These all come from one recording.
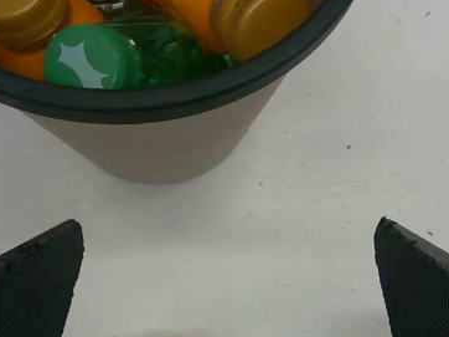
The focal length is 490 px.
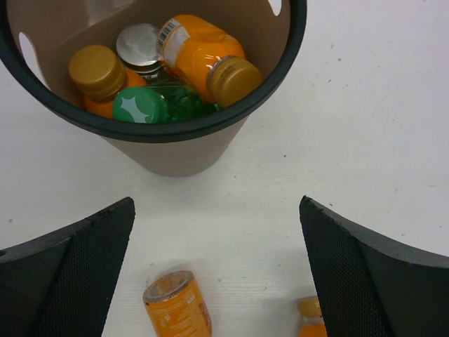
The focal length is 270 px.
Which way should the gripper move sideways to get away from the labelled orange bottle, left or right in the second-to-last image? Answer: right
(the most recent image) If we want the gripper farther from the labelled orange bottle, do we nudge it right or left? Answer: right
